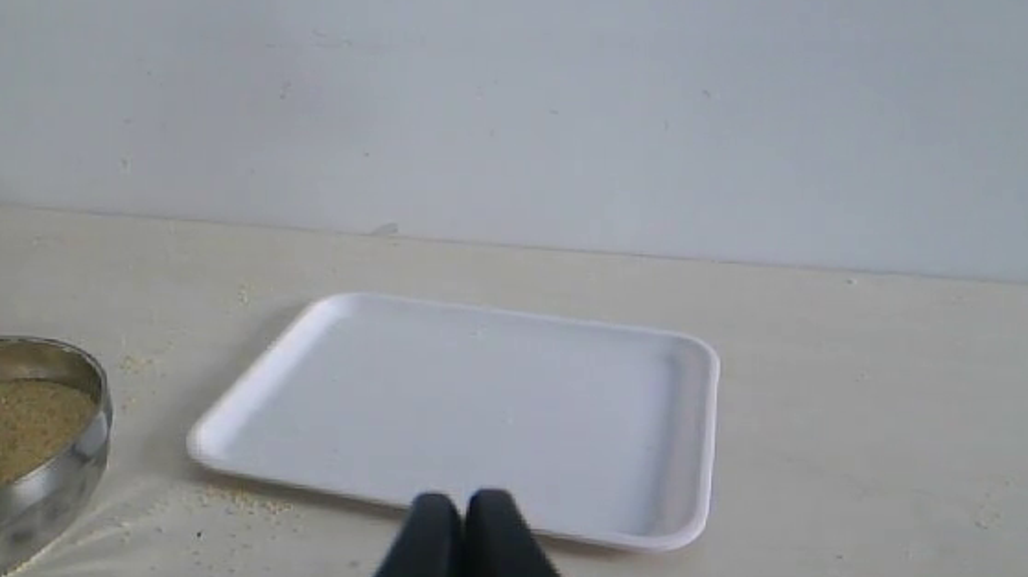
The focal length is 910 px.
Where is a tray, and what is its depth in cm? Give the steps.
Pixel: (384, 399)
Endpoints: (235, 381), (713, 450)
Size in the image = √((713 − 235)² + (450 − 381)²) = 483 px
Real size ≈ 26.6 cm
Distance from the camera = focal length × real size / size in the image = 910 × 26.6 / 483 = 50.1 cm
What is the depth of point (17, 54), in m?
0.725
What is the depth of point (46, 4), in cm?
69.8
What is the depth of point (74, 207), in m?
0.791
